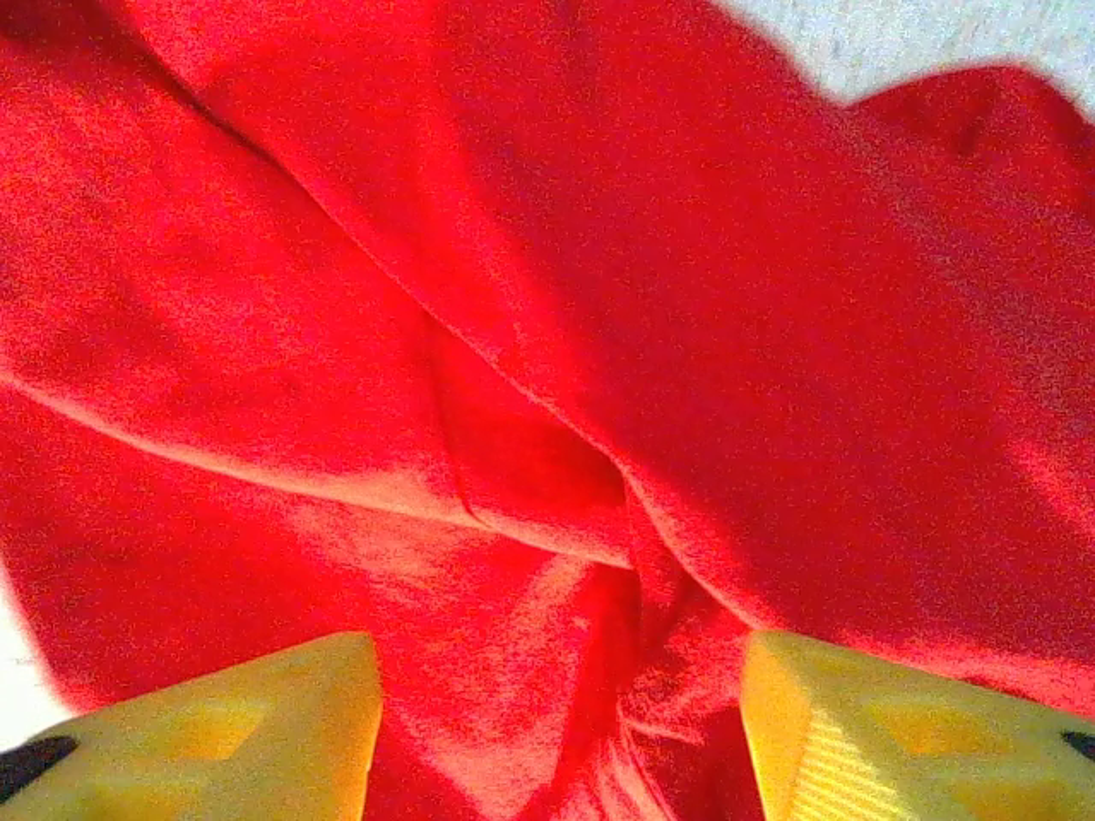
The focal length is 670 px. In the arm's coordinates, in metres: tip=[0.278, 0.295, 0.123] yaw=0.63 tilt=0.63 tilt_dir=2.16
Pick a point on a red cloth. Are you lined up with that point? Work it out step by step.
Red cloth: at (544, 349)
Where the gripper would land if lowered vertically: (550, 606)
Error right in the image ≈ -0.001 m
Error up in the image ≈ 0.053 m
Image right, in the arm's axes = (cos(yaw), sin(yaw)) = (cos(0.63), sin(0.63)) = (0.808, 0.589)
Image up, in the arm's axes = (-sin(yaw), cos(yaw)) = (-0.589, 0.808)
Move = error right · image right + error up · image up = -0.001 · (0.808, 0.589) + 0.053 · (-0.589, 0.808) = (-0.032, 0.042) m
Target = tip + move = (0.278, 0.295) + (-0.032, 0.042) = (0.246, 0.337) m
Distance to move = √((-0.032)² + 0.042²) = 0.053 m
Lined up (within 0.02 m)? 0.053 ≥ 0.02, so no
